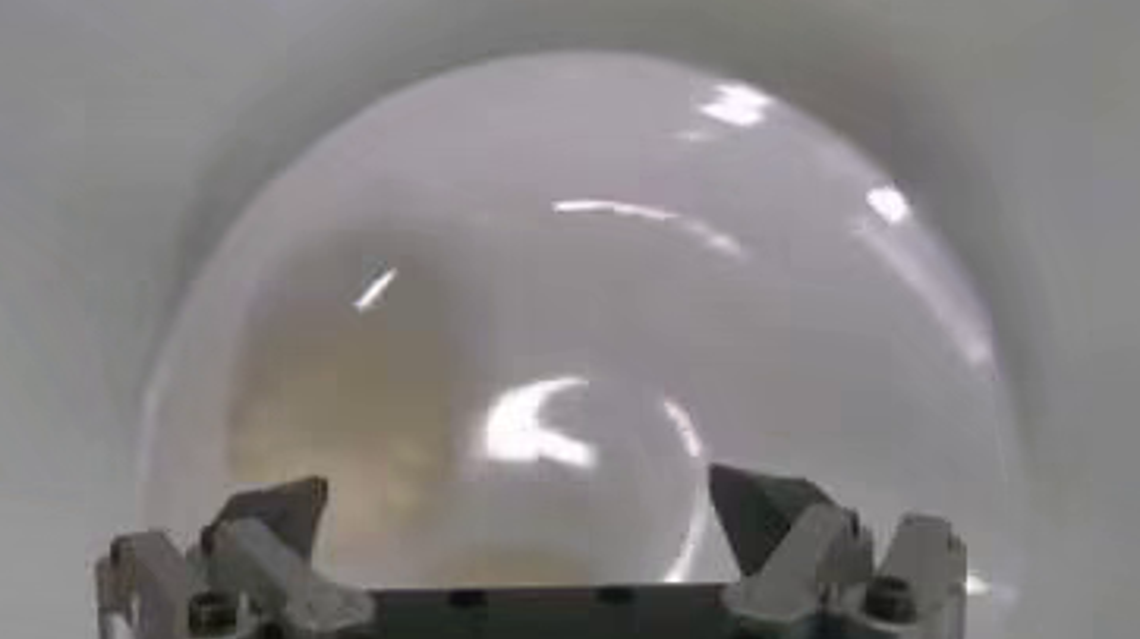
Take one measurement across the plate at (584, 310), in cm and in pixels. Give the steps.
Real size ~ 29.1 cm
Edge pixels: (180, 313), (989, 333)
Apparent size = sqrt((989 - 180)**2 + (333 - 313)**2) = 809 px
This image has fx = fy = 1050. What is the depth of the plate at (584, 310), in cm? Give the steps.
Depth = focal length * real size / apparent size = 1050 * 29.1 / 809 = 37.8 cm
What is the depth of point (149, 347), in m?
0.380
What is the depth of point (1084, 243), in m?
0.404
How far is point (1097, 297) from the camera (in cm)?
40.4
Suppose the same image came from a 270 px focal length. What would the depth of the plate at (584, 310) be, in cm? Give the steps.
Depth = focal length * real size / apparent size = 270 * 29.1 / 809 = 9.7 cm
